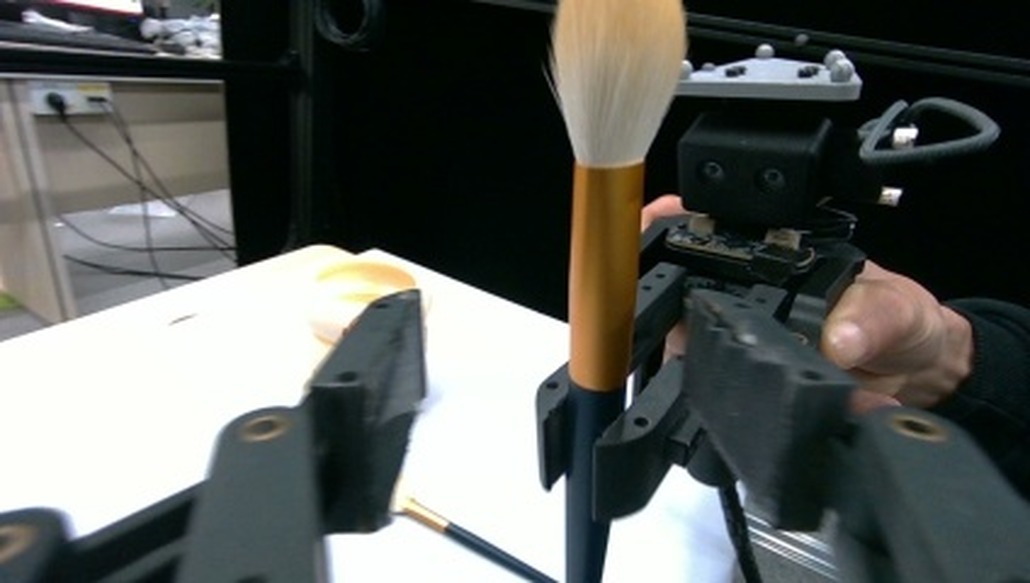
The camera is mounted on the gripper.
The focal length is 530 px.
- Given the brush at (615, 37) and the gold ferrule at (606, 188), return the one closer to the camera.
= brush
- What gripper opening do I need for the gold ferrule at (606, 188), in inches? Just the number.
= 0.5
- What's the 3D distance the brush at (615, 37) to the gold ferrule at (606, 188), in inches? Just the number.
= 1.2
